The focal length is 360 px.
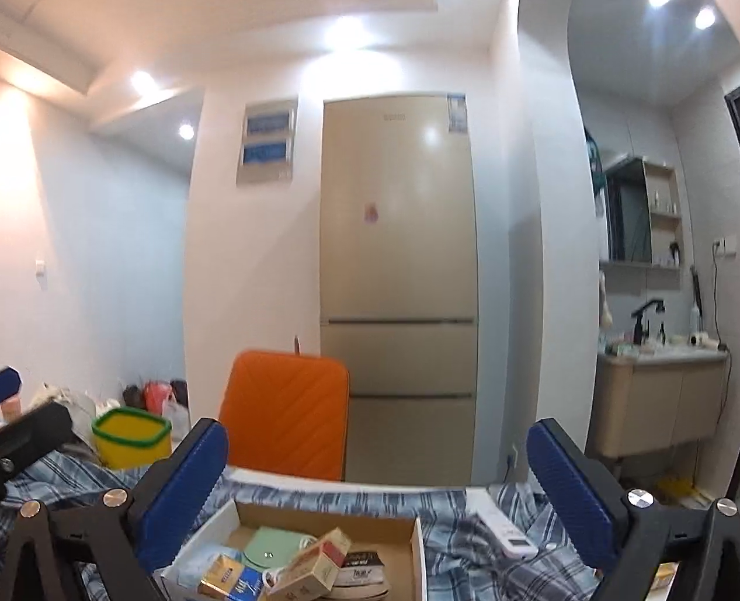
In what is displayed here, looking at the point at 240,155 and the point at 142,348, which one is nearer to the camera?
the point at 240,155

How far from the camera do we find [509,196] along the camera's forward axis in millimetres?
1566

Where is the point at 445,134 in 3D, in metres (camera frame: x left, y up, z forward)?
(-0.260, 0.581, 1.139)

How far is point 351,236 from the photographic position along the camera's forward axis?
1.17 metres

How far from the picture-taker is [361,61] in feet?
5.54

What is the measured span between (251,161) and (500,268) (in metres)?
1.40

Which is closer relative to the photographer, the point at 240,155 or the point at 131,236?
the point at 240,155

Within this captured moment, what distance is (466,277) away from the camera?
1129 mm

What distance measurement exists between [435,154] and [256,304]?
3.692 ft

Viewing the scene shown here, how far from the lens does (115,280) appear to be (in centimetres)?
254.6

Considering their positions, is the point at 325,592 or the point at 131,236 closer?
the point at 325,592

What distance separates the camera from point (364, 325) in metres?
1.16

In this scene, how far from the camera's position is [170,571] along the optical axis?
0.23m

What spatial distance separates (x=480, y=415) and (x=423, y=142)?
126.2 centimetres

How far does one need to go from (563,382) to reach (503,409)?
520 millimetres

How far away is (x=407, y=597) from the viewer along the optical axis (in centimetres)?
26.7

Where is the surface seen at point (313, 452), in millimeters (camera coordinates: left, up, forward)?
(120, -316, 698)

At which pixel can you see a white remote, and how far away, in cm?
[503,530], 34.6 cm
